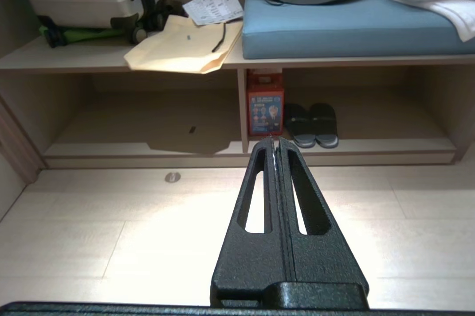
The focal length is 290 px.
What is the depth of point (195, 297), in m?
0.766
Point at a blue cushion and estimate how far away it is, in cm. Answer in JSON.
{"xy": [364, 26], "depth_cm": 81.5}
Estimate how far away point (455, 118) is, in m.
1.075
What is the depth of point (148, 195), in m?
1.041
